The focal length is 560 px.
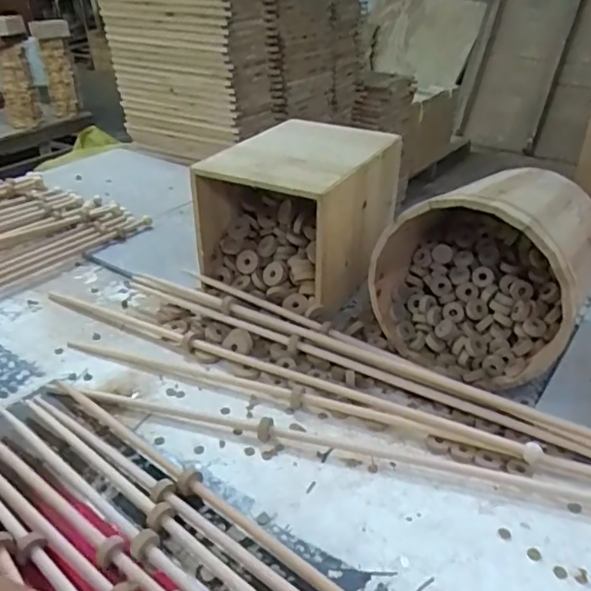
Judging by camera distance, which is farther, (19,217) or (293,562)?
(19,217)

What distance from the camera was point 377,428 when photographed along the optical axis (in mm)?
604

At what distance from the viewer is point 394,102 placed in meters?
1.743

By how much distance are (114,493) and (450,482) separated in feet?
1.065

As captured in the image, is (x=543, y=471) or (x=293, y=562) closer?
(x=293, y=562)

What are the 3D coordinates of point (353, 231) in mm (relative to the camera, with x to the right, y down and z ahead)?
(79, -87, 766)

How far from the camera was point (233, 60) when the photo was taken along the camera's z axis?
47.63 inches

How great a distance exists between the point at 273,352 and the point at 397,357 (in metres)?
0.151

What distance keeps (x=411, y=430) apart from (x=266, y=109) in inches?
39.59

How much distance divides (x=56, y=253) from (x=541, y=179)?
760mm

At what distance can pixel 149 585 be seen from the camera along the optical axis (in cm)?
45.2

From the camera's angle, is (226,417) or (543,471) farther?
(226,417)

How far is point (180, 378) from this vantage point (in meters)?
0.685

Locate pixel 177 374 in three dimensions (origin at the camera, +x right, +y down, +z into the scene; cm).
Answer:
(-14.5, 9.7, 69.2)

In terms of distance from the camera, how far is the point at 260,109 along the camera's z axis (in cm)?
134.2

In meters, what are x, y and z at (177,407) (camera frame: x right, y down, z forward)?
(-0.136, 0.129, 0.650)

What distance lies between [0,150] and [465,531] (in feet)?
8.815

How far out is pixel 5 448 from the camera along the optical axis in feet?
1.923

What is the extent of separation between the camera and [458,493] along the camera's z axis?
0.535m

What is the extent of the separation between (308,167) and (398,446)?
363mm

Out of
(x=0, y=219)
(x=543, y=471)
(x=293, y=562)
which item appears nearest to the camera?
(x=293, y=562)

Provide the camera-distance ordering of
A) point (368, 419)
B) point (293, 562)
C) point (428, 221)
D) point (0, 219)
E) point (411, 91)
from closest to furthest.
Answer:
point (293, 562) → point (368, 419) → point (428, 221) → point (0, 219) → point (411, 91)

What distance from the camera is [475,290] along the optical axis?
0.673 m
